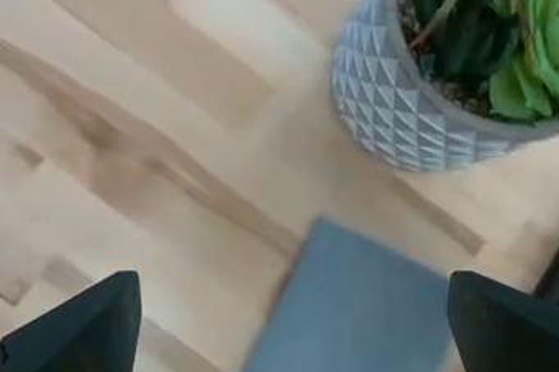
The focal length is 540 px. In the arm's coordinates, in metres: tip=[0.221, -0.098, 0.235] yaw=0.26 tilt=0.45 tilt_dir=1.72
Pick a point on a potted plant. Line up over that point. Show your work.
Potted plant: pixel (518, 31)
Spot straight below the gripper: (255, 263)
Error right in the image ≈ 0.103 m
Error up in the image ≈ 0.100 m
Image right, in the arm's axes = (cos(yaw), sin(yaw)) = (cos(0.26), sin(0.26)) = (0.966, 0.257)
Image up, in the arm's axes = (-sin(yaw), cos(yaw)) = (-0.257, 0.966)
Move = error right * image right + error up * image up = 0.103 * (0.966, 0.257) + 0.100 * (-0.257, 0.966) = (0.074, 0.123) m
Target = tip + move = (0.221, -0.098) + (0.074, 0.123) = (0.295, 0.025) m
Length of the move = sqrt(0.074^2 + 0.123^2) = 0.144 m
Already lined up (within 0.02 m)? 0.144 >= 0.02, so no
